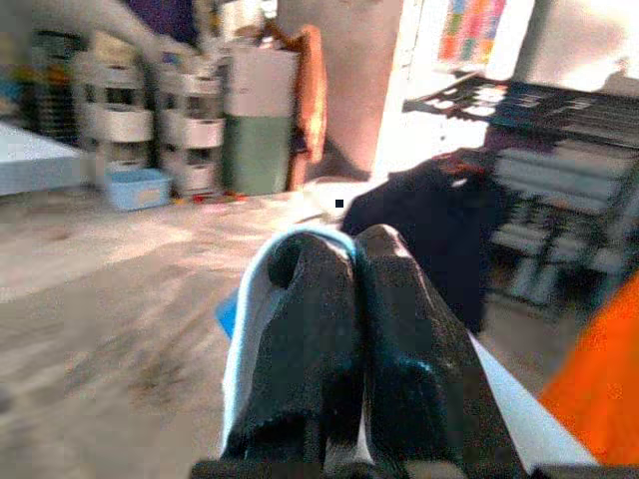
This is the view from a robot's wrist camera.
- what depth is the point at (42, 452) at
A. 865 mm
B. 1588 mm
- A
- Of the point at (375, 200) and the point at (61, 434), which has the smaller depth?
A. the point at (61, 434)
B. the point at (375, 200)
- B
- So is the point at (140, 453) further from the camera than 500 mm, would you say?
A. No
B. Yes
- B
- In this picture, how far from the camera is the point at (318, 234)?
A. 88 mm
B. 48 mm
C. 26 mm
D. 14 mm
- A
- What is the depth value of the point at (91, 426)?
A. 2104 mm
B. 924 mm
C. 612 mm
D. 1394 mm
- B
